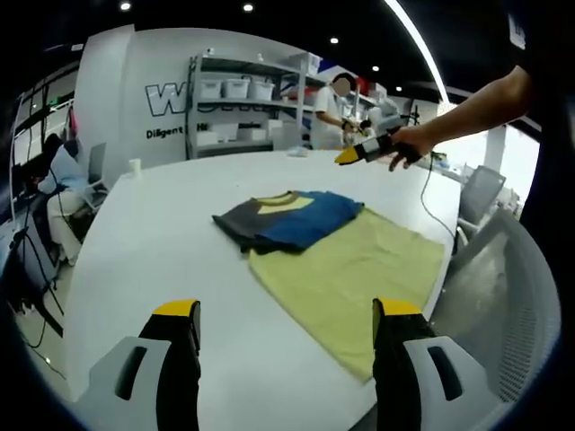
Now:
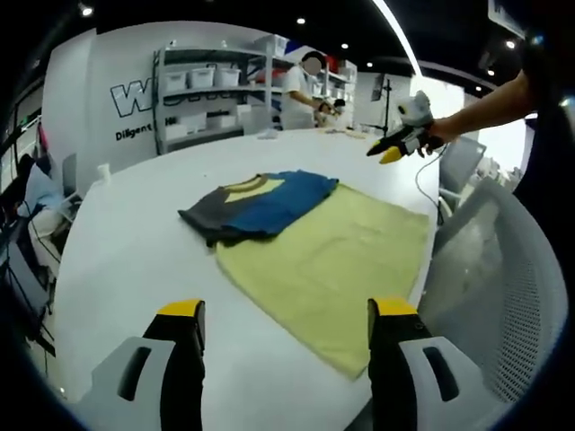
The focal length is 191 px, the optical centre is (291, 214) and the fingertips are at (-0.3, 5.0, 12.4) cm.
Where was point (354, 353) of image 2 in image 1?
[367, 357]
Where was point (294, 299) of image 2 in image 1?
[319, 308]
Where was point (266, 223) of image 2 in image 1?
[296, 237]
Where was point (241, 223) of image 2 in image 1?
[272, 234]
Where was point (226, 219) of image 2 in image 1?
[259, 229]
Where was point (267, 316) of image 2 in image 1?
[293, 321]
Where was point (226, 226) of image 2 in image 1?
[259, 236]
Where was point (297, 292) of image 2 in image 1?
[323, 302]
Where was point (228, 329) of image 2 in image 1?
[255, 329]
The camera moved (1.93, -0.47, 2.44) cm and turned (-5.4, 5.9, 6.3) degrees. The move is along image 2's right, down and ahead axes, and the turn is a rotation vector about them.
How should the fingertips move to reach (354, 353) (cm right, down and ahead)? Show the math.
In image 1: (367, 357)
Lens distortion: too large to triangulate
Depth ~ 14.1 cm
Right of the camera ~ 6.1 cm
Down from the camera ~ 13.4 cm
Offset = (right, down, depth) - fingertips = (6.1, 13.4, 14.1) - (-0.3, 5.0, 12.4) = (6.4, 8.4, 1.7) cm
Between the fingers? no
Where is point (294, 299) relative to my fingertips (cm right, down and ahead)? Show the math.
In image 1: (319, 308)
Lens distortion: too large to triangulate
Depth ~ 19.9 cm
Right of the camera ~ 0.3 cm
Down from the camera ~ 9.5 cm
Offset = (right, down, depth) - fingertips = (0.3, 9.5, 19.9) - (-0.3, 5.0, 12.4) = (0.6, 4.5, 7.5) cm
Between the fingers? no
